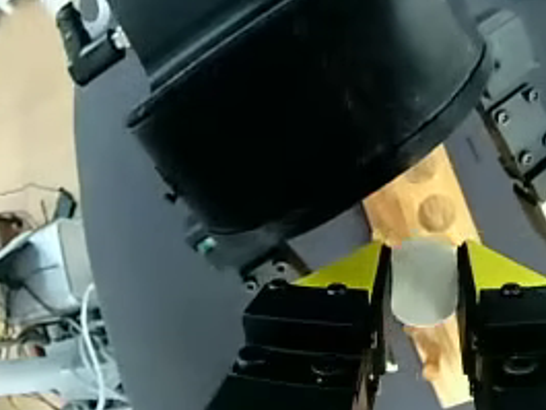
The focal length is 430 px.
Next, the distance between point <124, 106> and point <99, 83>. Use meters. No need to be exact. As the crow flies, point <124, 106> to point <99, 83> is 0.06 m.
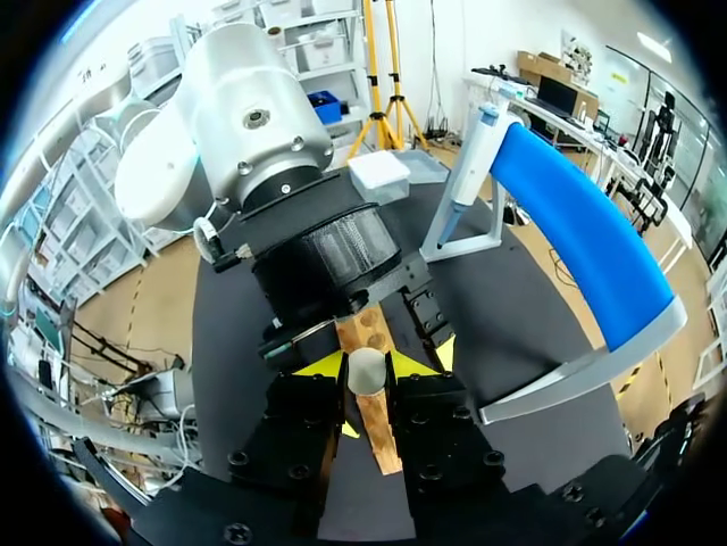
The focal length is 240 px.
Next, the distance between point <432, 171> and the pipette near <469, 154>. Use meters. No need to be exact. As the crow flies, point <432, 171> to the pipette near <469, 154> is 0.37 m.
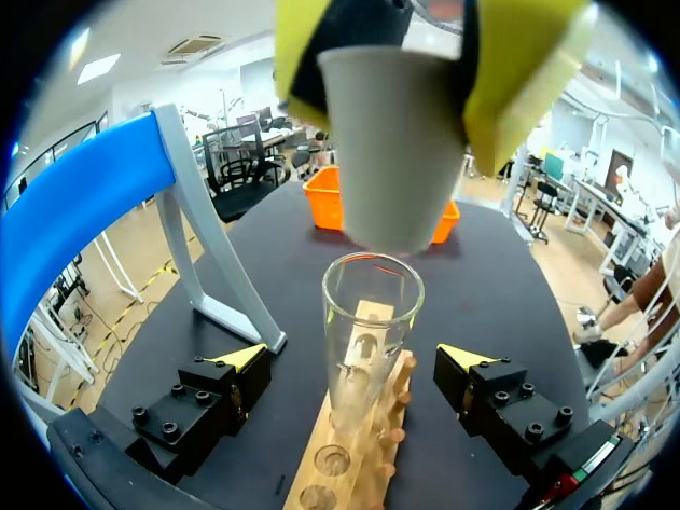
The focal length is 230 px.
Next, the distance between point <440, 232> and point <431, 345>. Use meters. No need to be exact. As the crow flies, point <440, 232> to point <431, 345> is 0.23 m.
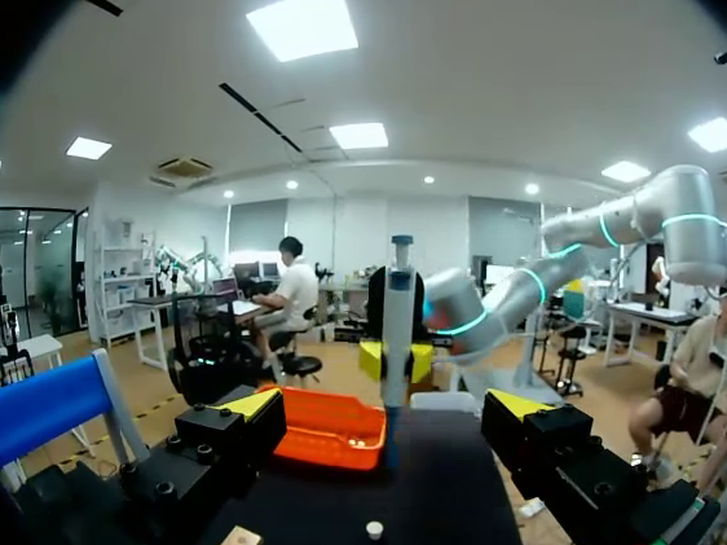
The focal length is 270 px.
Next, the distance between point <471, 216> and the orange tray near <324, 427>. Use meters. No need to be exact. As the crow flies, point <471, 216> to the orange tray near <324, 427> is 5.20 m.
